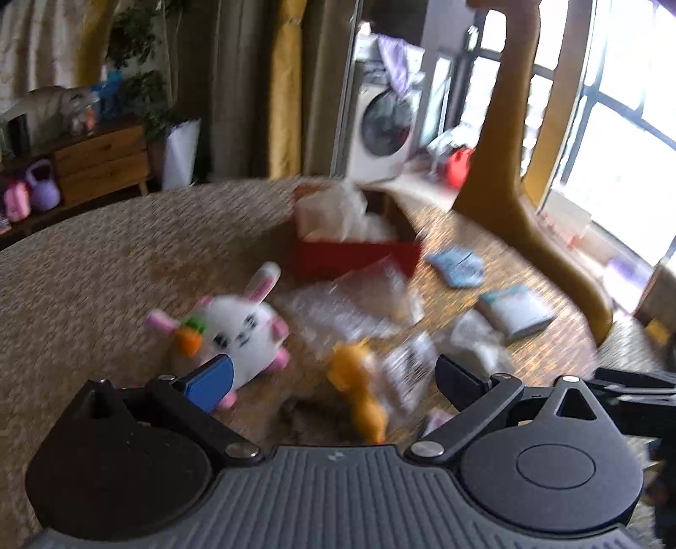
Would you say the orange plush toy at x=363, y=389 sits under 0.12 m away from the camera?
No.
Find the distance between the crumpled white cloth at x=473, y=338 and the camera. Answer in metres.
About 0.344 m.
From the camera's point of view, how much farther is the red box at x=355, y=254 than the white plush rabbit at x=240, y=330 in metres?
About 0.159 m.
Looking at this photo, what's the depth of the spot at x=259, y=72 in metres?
About 1.330 m.
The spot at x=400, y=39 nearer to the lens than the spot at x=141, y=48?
No.
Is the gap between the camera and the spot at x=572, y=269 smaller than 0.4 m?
No.
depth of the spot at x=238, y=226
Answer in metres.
About 0.515 m.
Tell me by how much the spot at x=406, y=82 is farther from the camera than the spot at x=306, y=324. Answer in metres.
About 1.258 m.
